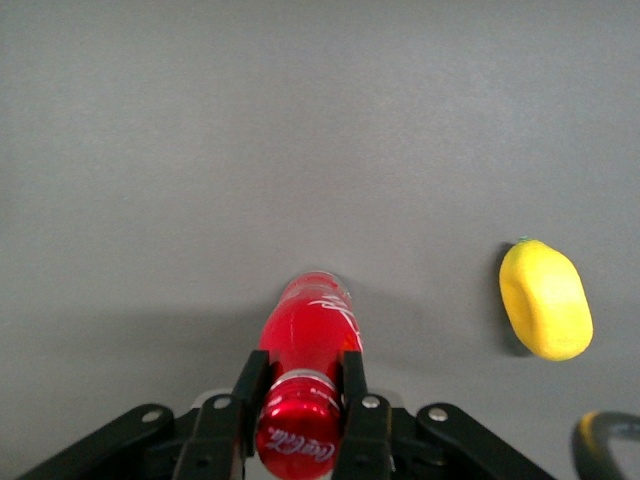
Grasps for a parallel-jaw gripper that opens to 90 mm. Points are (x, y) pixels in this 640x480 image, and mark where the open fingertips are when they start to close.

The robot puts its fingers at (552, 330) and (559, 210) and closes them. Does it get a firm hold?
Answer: No

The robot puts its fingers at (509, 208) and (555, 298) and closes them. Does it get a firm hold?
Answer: No

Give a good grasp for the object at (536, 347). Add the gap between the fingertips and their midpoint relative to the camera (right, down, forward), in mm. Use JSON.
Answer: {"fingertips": [[490, 309], [590, 290]], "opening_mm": 75, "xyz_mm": [161, 44, 286]}

